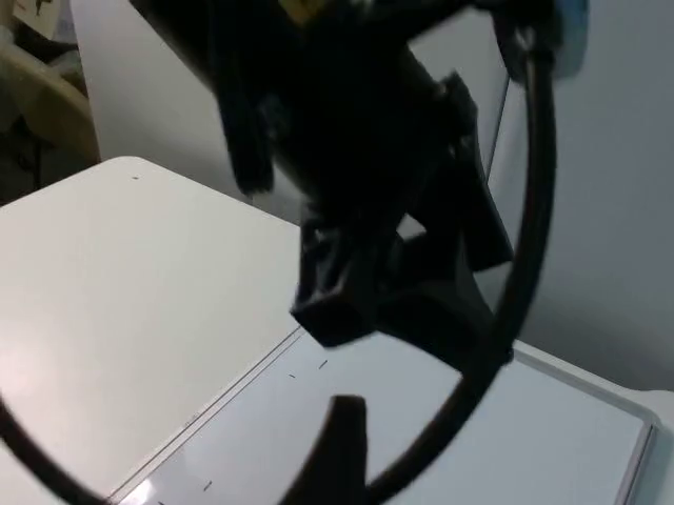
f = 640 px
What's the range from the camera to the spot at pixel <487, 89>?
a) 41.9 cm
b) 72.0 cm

b

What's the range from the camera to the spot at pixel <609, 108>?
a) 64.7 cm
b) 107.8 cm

a

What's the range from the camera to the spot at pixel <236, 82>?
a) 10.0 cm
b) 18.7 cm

b

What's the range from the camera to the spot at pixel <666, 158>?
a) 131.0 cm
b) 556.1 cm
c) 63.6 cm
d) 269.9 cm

c

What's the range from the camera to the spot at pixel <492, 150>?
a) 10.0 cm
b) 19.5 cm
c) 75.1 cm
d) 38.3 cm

c

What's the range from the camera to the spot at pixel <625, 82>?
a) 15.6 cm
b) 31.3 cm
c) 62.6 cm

c

